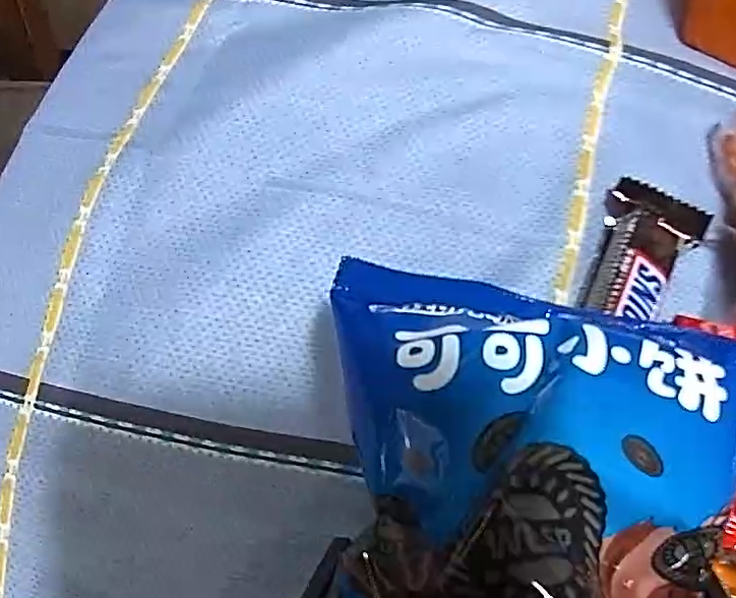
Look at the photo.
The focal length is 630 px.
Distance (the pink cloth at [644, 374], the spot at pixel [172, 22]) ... not in this picture
depth at the spot at pixel [612, 35] ... 22 cm
blue cookie bag (x, y) ... [541, 481]
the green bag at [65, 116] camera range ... no green bag visible
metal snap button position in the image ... not in frame
the spot at pixel [80, 451] range from camera ... 18 cm
the blue-clothed counter at [317, 135] depth from viewpoint ... 21 cm
